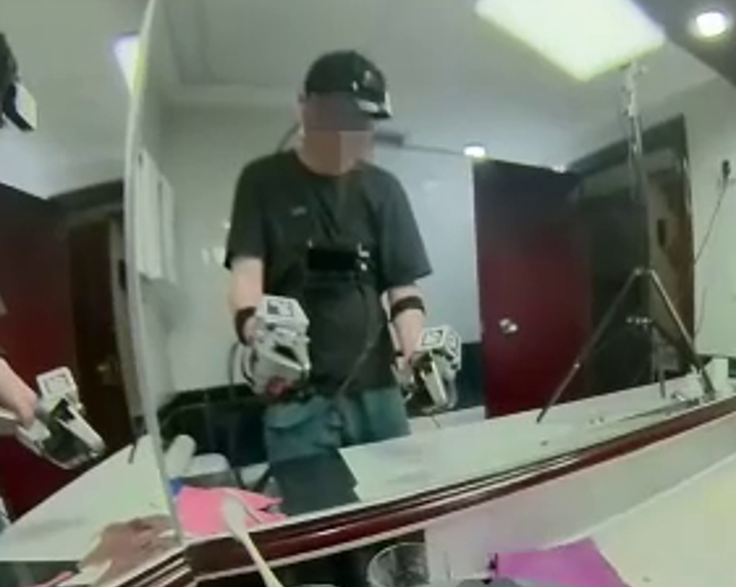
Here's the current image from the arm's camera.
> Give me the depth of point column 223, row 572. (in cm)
32 centimeters
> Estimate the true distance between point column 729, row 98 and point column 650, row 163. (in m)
0.47 meters
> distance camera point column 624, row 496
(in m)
0.44 meters
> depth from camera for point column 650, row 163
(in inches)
61 inches
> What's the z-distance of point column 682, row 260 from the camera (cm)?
138 centimeters
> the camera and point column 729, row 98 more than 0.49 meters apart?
Yes
